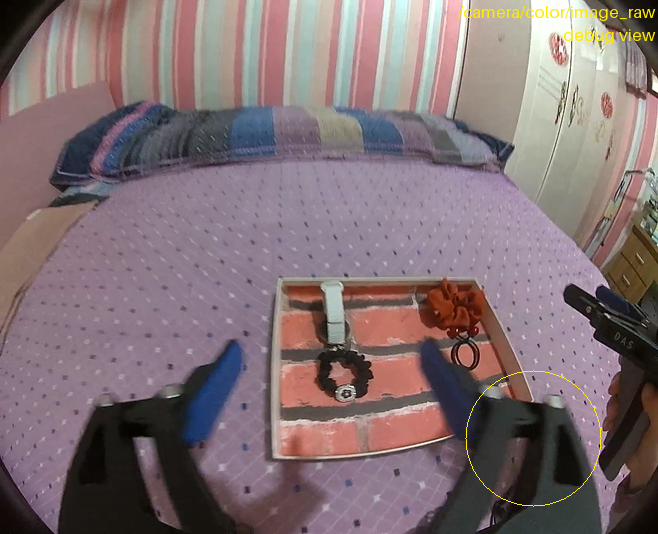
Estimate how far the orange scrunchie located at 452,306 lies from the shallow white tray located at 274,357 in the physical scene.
roughly 25.5 centimetres
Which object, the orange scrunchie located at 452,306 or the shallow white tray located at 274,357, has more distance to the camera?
The more distant is the orange scrunchie.
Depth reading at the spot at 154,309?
The camera is 33.5 centimetres from the spot at 154,309.
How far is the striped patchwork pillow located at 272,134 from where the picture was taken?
Its depth is about 79.8 centimetres.
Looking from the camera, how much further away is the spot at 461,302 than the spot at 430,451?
It's 13.2 centimetres farther away.
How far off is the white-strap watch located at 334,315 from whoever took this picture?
Approximately 31.6 centimetres.
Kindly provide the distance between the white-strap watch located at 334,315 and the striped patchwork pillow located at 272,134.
Looks like 75.6 centimetres.
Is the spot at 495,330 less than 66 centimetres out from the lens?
yes
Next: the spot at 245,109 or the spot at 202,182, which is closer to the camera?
I'd say the spot at 202,182.
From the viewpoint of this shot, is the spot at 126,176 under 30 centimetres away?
no
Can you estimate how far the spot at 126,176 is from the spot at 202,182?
It comes to 42.0 centimetres.
